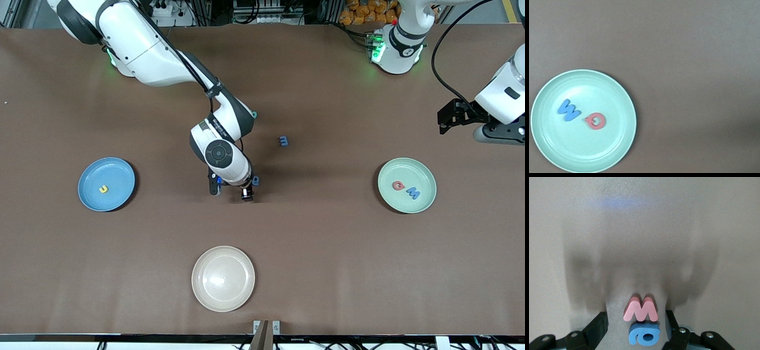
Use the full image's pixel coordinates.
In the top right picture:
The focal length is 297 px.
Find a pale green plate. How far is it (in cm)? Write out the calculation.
Location: (584, 149)
Endpoints: (530, 121), (636, 121)
Apparent size = 636 - 530 = 106 px
Physical size: about 20.2 cm
Depth = focal length * physical size / apparent size = 297 * 20.2 / 106 = 56.6 cm
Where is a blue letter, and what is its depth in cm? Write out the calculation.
Location: (569, 111)
Endpoints: (560, 104), (575, 118)
Apparent size = sqrt((575 - 560)^2 + (118 - 104)^2) = 21 px
Physical size: about 3.8 cm
Depth = focal length * physical size / apparent size = 297 * 3.8 / 21 = 53.7 cm
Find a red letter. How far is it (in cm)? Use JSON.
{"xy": [595, 122], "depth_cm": 57.4}
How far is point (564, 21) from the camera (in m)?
0.55
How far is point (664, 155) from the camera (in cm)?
58.7
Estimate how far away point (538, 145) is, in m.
0.57
